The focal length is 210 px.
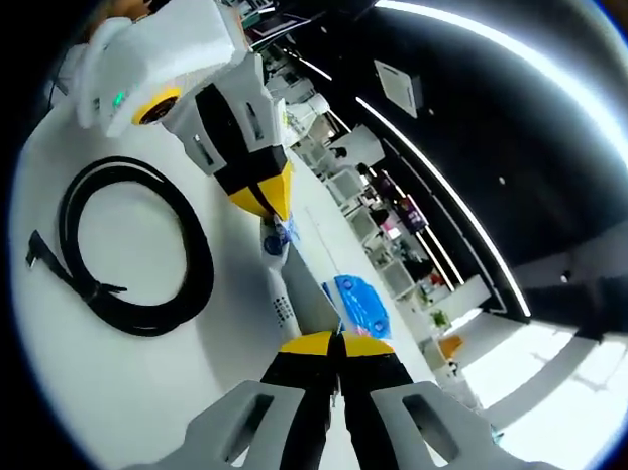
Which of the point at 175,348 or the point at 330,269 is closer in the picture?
the point at 175,348

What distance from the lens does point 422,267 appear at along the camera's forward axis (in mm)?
2589

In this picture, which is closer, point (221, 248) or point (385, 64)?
point (221, 248)

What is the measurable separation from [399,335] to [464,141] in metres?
3.250

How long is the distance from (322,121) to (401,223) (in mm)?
3334

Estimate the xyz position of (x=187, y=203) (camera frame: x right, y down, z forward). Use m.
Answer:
(-0.116, -0.029, 0.170)

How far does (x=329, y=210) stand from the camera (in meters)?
0.863

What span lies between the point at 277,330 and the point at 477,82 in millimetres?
2931

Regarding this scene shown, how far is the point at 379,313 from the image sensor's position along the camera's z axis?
0.331 metres

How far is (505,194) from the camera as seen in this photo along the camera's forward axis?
222.3 cm

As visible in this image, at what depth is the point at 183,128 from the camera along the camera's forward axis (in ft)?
0.404

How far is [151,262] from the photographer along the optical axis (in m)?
0.126

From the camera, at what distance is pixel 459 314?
3.935m

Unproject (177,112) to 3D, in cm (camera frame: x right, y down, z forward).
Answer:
(-10.0, -8.6, 11.1)

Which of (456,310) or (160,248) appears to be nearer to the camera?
(160,248)

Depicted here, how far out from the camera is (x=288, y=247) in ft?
0.559

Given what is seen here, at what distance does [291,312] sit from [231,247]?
11.6cm

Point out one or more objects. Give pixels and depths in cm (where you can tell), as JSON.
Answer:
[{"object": "coiled black cable", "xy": [132, 249]}, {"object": "slim white-and-blue packet", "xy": [283, 295], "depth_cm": 15.3}]
